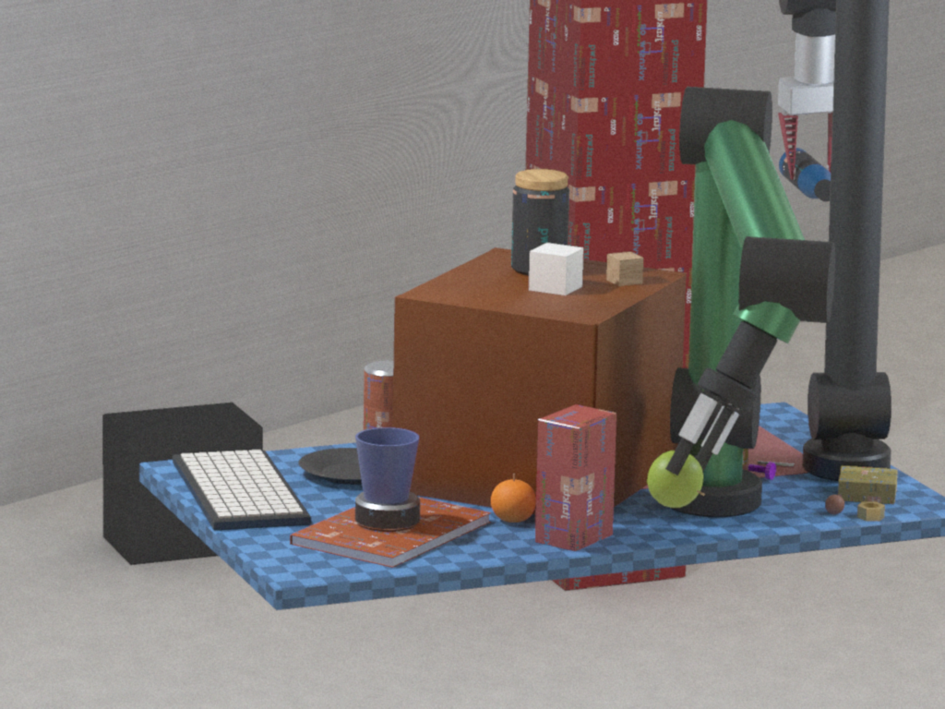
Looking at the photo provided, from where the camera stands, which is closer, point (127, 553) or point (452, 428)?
point (452, 428)

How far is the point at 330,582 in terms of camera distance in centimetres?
494.4

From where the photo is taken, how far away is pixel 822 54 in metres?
5.63

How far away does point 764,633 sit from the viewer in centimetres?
733.0

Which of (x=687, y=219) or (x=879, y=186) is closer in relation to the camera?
(x=879, y=186)

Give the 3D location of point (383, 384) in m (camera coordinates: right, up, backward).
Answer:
(-0.123, -0.041, -5.440)

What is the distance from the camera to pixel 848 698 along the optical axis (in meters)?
7.01

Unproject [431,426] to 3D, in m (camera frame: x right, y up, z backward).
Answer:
(-0.055, -0.097, -5.264)

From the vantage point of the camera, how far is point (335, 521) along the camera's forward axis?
202.46 inches

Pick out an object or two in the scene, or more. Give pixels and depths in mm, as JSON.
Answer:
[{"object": "cup", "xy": [387, 463], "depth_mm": 5081}, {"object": "bolt", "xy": [766, 470], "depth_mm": 5390}]

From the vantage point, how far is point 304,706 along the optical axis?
6.91m

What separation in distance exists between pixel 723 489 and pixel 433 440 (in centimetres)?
39.2

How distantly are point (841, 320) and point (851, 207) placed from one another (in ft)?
0.52

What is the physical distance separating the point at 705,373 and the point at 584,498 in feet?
0.90

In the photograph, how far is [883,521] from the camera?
17.183ft

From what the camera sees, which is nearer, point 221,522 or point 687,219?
point 221,522

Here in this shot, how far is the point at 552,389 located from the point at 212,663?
6.844ft

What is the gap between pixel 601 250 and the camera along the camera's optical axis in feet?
24.21
